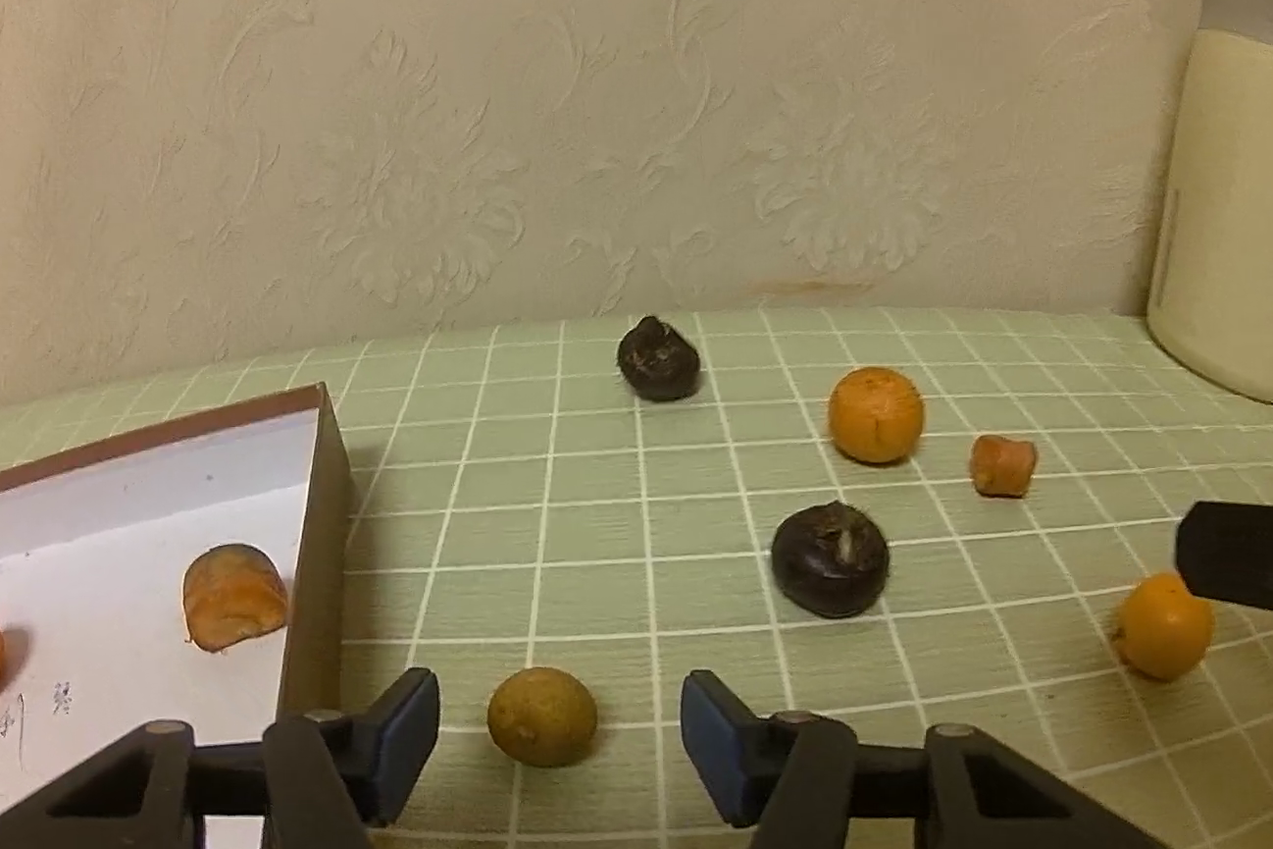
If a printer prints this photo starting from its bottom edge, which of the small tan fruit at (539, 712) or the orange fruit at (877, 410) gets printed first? the small tan fruit
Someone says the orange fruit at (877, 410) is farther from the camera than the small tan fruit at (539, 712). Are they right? yes
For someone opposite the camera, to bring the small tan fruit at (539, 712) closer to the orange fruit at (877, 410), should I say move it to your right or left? left
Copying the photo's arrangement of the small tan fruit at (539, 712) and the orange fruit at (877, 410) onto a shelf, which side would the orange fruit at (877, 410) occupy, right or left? right
